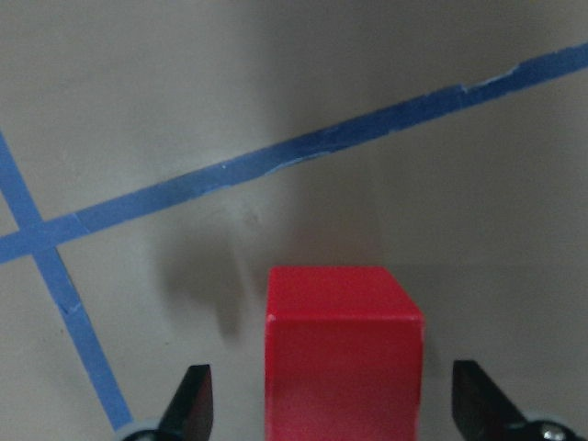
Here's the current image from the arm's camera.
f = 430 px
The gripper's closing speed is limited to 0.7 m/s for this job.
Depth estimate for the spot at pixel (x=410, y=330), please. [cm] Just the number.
12.5

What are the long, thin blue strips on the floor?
Blue tape

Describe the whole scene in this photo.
A red box-shaped object sits at the bottom of the view, between two dark gripper fingers. Beneath it is a plain grey surface marked with two strips of blue tape that cross on the left side. Soft shadows fall across the surface.

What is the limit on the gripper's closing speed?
0.7 m/s

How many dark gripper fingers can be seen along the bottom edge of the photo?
Two

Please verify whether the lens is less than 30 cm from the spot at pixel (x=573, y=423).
yep

